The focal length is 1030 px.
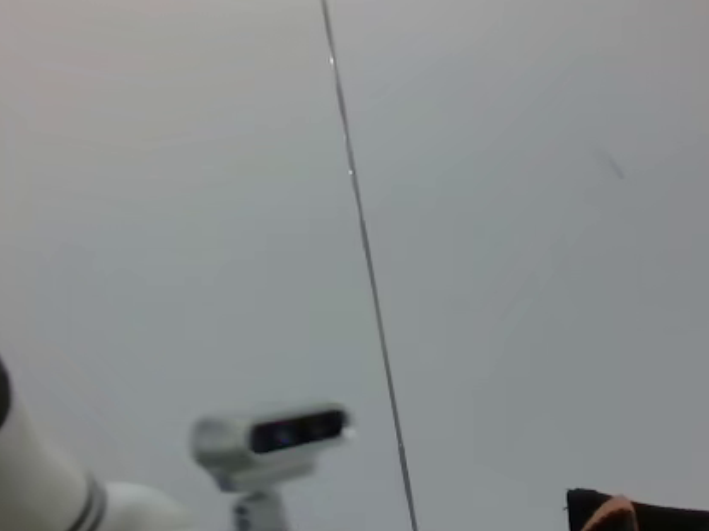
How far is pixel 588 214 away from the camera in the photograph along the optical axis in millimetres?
1129

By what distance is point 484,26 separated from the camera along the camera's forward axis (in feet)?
3.745

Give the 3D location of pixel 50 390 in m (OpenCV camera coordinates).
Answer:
(-0.294, 0.121, 1.007)

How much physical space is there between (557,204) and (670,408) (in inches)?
9.99

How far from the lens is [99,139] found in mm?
1052

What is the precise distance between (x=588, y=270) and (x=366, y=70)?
321mm

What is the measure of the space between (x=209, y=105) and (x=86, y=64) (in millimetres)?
126

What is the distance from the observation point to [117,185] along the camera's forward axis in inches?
41.27

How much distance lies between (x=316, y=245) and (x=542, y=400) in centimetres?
29.0

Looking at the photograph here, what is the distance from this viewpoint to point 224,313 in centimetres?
104.7

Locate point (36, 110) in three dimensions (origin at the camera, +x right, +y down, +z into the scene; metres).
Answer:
(-0.314, -0.153, 1.046)

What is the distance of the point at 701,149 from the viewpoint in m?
1.164

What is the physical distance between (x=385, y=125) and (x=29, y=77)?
1.179 feet

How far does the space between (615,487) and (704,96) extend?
450 millimetres

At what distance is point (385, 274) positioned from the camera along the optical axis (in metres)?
1.081

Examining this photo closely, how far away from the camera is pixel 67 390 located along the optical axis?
1.010 m

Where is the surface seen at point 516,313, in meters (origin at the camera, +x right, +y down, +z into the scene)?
(0.173, 0.051, 1.099)

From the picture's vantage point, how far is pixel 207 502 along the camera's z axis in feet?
3.337
